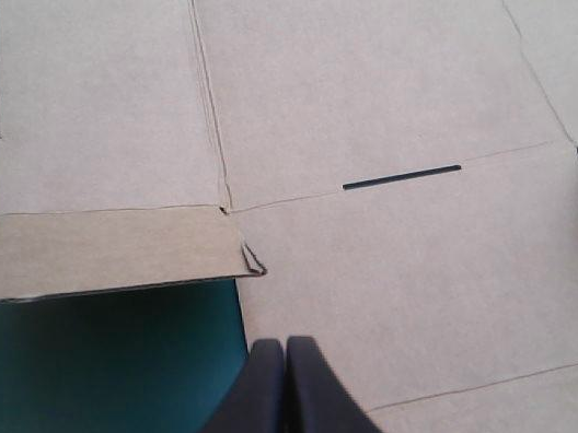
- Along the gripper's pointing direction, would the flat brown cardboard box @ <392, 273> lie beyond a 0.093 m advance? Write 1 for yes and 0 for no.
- 1
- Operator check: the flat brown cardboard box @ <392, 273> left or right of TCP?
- right
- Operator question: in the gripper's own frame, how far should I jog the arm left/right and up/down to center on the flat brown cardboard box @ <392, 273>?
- 0.050 m right and 0.030 m down
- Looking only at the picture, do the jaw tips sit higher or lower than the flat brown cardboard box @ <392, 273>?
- lower
